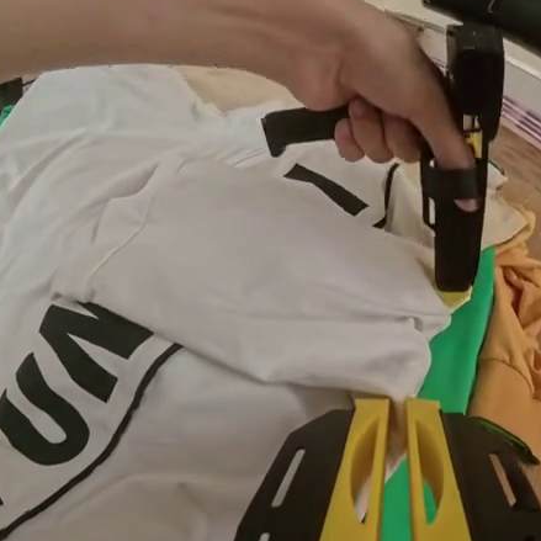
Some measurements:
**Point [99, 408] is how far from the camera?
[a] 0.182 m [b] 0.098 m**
[a] 0.182 m

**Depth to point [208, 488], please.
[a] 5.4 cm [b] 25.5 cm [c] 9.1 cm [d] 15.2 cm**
[d] 15.2 cm

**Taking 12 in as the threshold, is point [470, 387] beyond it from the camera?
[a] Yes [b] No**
[b] No

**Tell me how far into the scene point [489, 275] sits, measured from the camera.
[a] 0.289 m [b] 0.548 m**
[a] 0.289 m

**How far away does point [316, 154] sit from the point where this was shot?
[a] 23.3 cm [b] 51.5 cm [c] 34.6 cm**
[c] 34.6 cm

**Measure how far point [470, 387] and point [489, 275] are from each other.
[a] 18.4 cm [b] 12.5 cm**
[b] 12.5 cm

